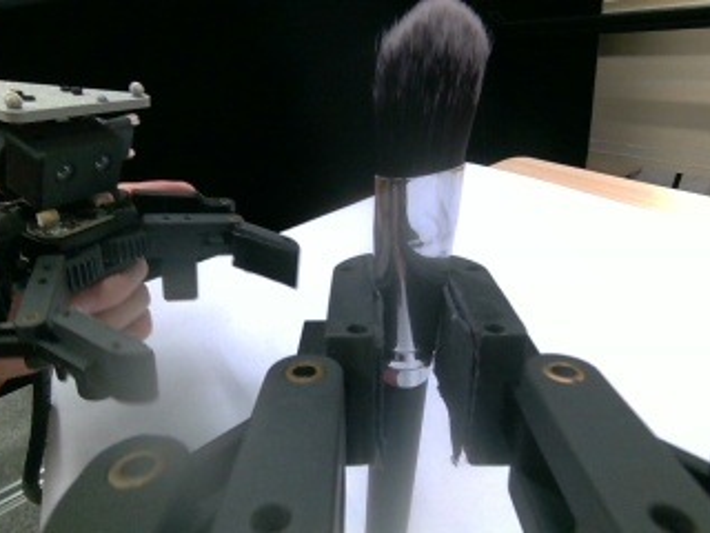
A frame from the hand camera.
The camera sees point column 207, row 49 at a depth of 883 millimetres.
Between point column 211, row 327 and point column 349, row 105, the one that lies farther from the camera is point column 349, row 105.
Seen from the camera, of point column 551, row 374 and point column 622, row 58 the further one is point column 622, row 58.
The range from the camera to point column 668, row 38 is 1295 millimetres.
